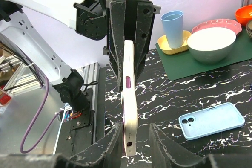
In the pointing direction, the distance still to close between the jaws and the light blue empty case near x=211, y=121 is 16.5 cm.
Relative to the jaws, the side-to-side position of the light blue empty case near x=211, y=121 is 19.5 cm to the right.
